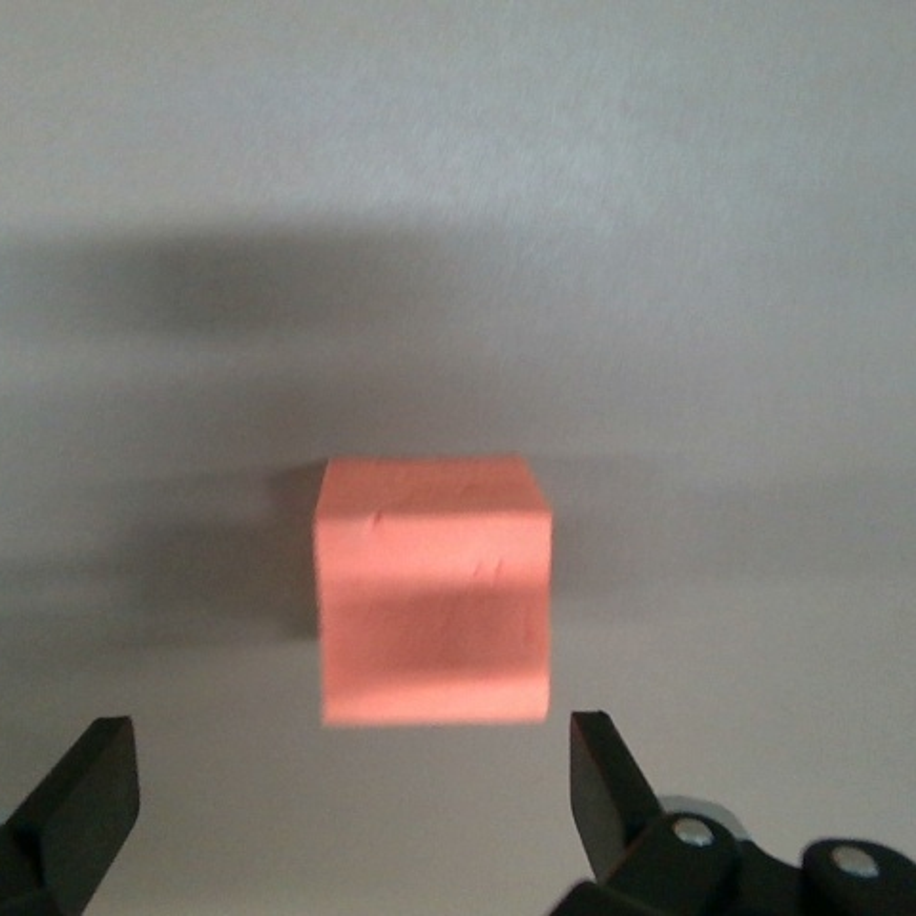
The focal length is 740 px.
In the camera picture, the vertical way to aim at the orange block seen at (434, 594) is up.
